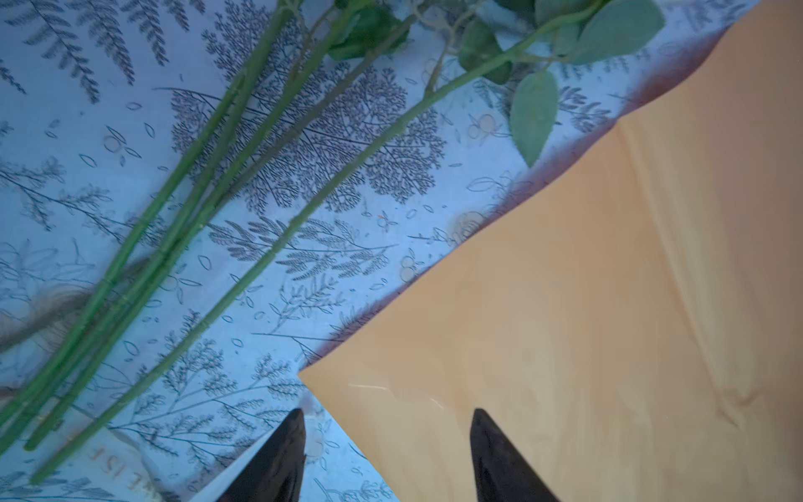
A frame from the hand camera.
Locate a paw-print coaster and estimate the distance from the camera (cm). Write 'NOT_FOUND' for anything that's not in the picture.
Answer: NOT_FOUND
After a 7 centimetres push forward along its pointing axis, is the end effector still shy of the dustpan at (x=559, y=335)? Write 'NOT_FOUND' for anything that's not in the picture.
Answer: NOT_FOUND
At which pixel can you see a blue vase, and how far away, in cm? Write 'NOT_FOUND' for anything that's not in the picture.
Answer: NOT_FOUND
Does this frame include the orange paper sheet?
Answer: yes
